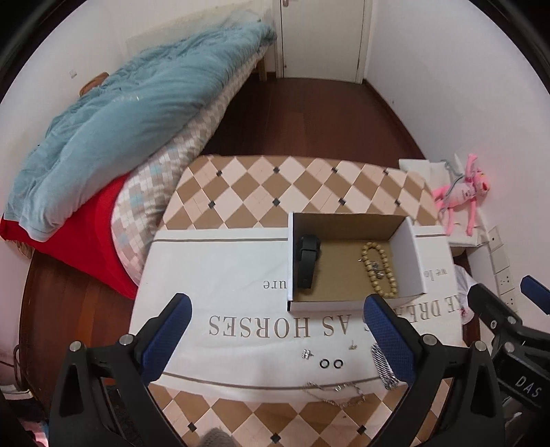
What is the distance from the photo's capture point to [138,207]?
370mm

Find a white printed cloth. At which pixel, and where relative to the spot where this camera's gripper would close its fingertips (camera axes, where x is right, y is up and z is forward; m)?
(220, 274), offset (-0.086, -0.028, 0.183)

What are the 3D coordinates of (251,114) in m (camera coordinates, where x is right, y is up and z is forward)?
(-0.187, 0.875, 1.371)

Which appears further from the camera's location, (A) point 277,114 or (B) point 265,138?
(A) point 277,114

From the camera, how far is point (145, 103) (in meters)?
0.361

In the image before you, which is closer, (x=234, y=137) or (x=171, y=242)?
(x=171, y=242)

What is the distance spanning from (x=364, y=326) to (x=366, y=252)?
0.377 feet

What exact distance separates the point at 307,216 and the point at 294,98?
165.4 centimetres

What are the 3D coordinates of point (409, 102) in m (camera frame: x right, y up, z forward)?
(0.914, 0.903, 1.031)

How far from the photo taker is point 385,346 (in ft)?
0.258

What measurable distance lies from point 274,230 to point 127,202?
0.313 meters

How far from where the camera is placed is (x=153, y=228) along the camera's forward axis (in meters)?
0.390

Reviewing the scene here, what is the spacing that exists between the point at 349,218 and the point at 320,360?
201 millimetres

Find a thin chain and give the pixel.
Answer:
(335, 392)

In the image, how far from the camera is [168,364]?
24.0 centimetres

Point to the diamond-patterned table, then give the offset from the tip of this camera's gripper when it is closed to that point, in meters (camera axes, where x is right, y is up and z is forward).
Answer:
[309, 178], offset (0.066, 0.145, 0.275)

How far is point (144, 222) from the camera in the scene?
37.2 centimetres

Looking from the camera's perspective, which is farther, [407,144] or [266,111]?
[266,111]

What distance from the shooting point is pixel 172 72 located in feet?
1.429

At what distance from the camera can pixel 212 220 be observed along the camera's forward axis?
36.5 cm
